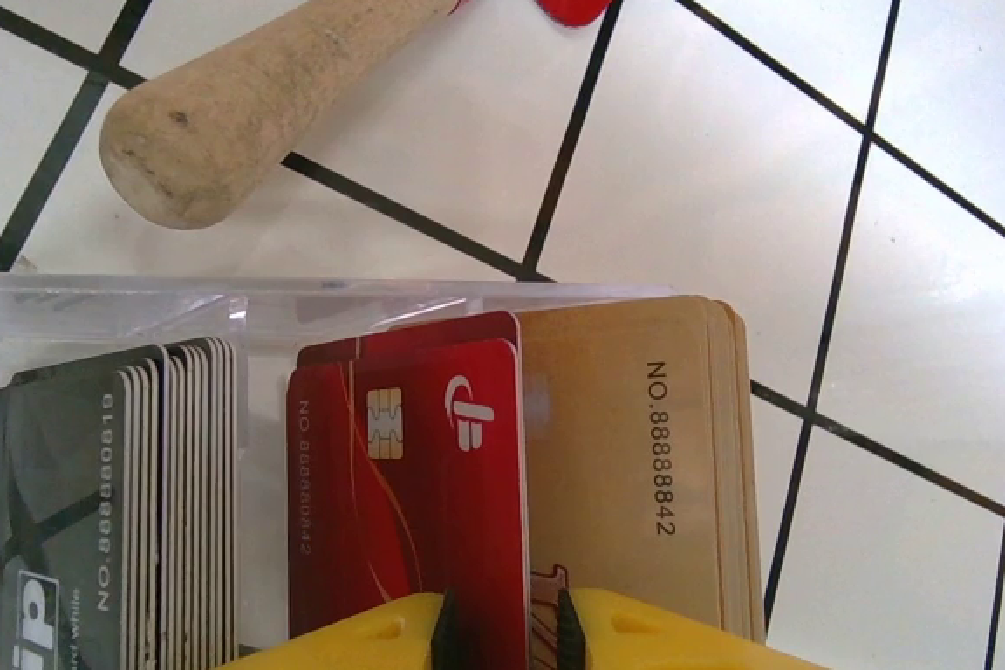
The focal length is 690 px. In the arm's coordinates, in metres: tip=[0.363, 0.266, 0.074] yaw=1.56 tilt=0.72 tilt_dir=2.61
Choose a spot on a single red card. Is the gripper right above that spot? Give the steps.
Single red card: pixel (407, 471)
Spot straight below the gripper: (508, 628)
Gap right in the image: about -0.012 m
Gap up in the image: about 0.021 m
Image right, in the arm's axes = (cos(yaw), sin(yaw)) = (cos(1.56), sin(1.56)) = (0.011, 1.000)
Image up, in the arm's axes = (-sin(yaw), cos(yaw)) = (-1.000, 0.011)
Move = gap right * image right + gap up * image up = -0.012 * (0.011, 1.000) + 0.021 * (-1.000, 0.011) = (-0.021, -0.012) m
Goal = tip + move = (0.363, 0.266) + (-0.021, -0.012) = (0.342, 0.254) m
Length of the move = sqrt((-0.021)^2 + (-0.012)^2) = 0.024 m
Lined up (within 0.02 m)? 0.024 >= 0.02, so no
